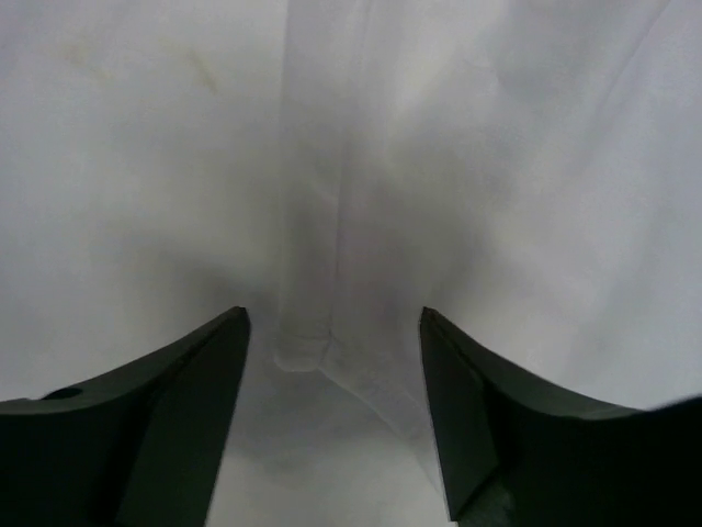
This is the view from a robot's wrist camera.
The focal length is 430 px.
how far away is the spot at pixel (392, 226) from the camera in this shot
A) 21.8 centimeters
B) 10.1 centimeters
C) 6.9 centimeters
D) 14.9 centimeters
D
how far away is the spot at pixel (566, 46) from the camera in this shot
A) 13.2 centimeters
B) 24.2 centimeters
A
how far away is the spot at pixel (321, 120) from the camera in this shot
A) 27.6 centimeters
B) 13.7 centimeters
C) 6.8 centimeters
B
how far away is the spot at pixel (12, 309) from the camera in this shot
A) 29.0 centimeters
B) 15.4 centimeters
B
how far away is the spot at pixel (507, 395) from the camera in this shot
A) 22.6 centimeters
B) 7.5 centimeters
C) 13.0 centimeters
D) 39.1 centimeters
B
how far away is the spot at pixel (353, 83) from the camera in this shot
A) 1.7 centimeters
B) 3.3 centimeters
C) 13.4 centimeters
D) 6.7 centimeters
C
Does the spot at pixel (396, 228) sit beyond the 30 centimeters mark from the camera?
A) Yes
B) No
B
